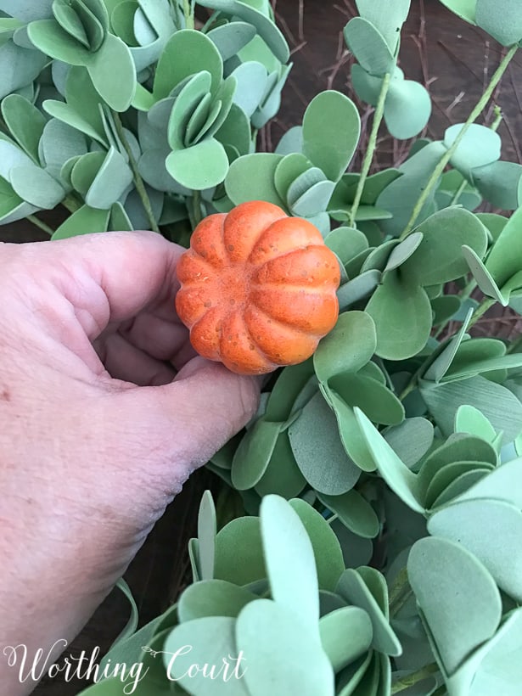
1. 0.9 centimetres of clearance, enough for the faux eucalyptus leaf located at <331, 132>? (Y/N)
N.
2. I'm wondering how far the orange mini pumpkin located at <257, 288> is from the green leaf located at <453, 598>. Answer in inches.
4.3
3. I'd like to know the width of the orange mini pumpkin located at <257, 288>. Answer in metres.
0.050
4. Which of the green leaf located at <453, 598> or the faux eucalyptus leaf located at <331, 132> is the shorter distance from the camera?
green leaf
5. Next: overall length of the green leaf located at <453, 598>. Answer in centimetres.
2.9
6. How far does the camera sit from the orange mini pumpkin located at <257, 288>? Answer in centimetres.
28.1
